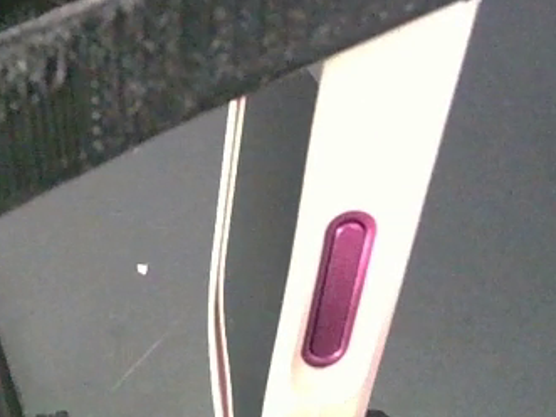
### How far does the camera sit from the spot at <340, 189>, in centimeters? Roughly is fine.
The spot at <340, 189> sits 7 centimeters from the camera.

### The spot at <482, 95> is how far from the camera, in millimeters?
The spot at <482, 95> lies at roughly 341 millimeters from the camera.

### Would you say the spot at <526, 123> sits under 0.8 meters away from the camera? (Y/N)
Y

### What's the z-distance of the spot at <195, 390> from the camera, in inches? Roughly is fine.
From where the picture was taken, the spot at <195, 390> is about 13 inches away.

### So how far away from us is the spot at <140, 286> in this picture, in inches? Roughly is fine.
The range from the camera to the spot at <140, 286> is 15 inches.

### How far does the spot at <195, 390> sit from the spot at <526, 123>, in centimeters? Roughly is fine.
As the crow flies, the spot at <526, 123> to the spot at <195, 390> is 21 centimeters.

